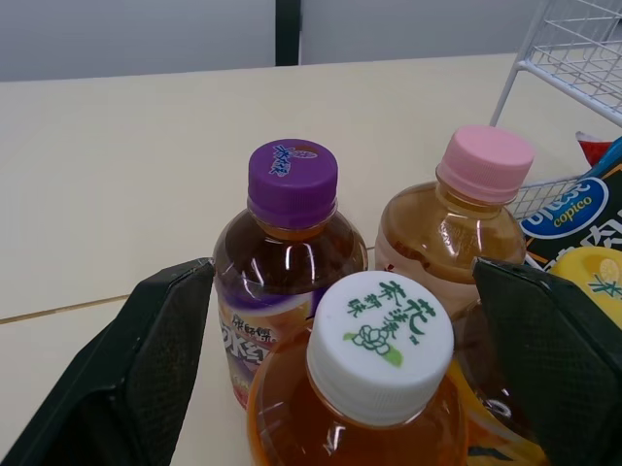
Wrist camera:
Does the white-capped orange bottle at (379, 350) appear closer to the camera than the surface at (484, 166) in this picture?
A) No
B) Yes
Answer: B
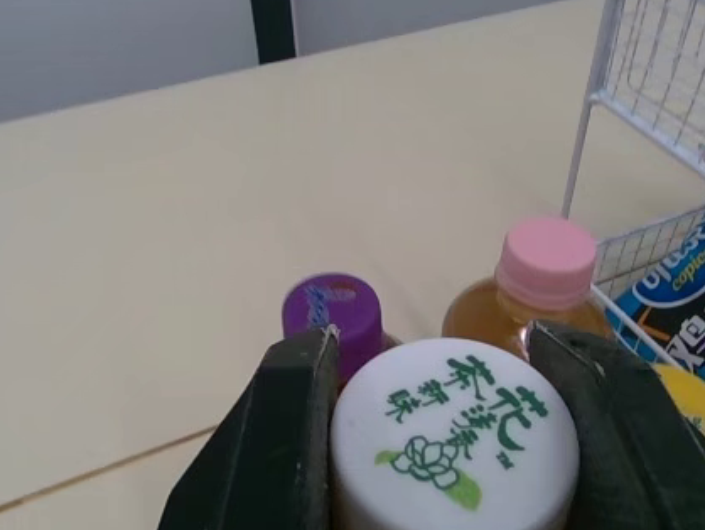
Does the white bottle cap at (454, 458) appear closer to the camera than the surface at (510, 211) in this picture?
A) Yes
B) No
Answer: A
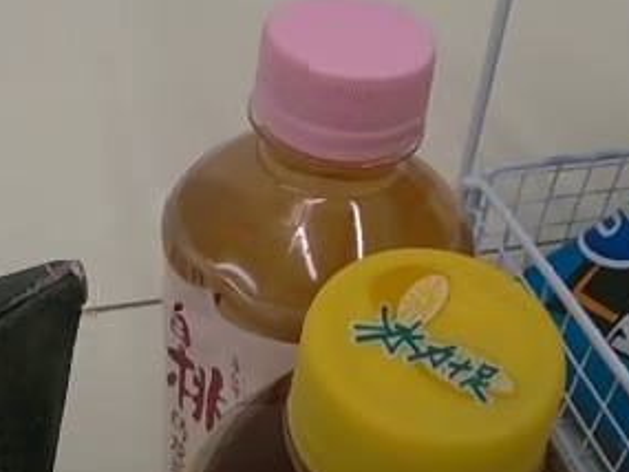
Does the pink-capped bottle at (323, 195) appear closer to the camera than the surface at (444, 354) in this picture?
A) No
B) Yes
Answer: A
